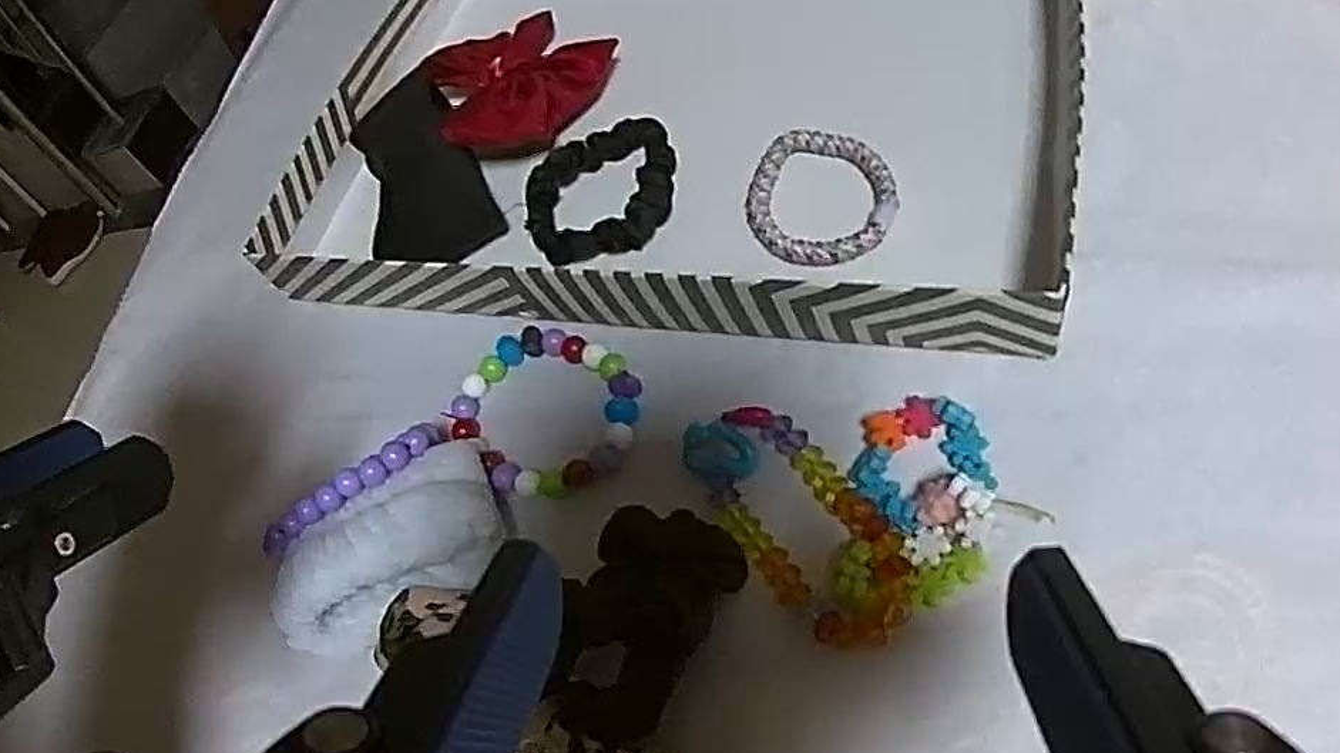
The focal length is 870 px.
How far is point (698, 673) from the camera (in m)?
0.233
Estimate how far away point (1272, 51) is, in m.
0.306
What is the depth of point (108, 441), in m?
0.340
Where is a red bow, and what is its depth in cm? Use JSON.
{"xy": [526, 90], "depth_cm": 34.9}
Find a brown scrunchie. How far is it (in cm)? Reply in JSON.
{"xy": [652, 597], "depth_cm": 22.6}
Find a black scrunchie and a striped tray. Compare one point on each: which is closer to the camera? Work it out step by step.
Black scrunchie: at (628, 231), depth ≈ 30.6 cm
Striped tray: at (1008, 320), depth ≈ 24.5 cm
Comparison: 24.5 < 30.6
Closer: striped tray
